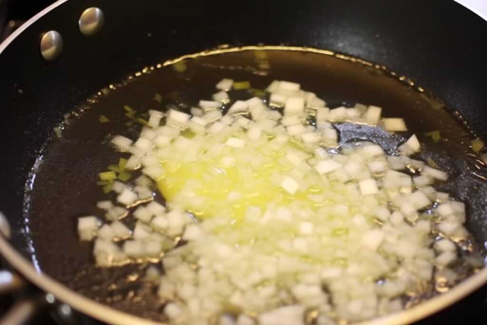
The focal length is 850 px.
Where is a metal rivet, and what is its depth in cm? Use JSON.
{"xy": [51, 45], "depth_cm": 42.3}
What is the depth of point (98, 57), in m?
0.453
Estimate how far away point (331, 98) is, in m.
0.459
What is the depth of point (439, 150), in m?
0.431
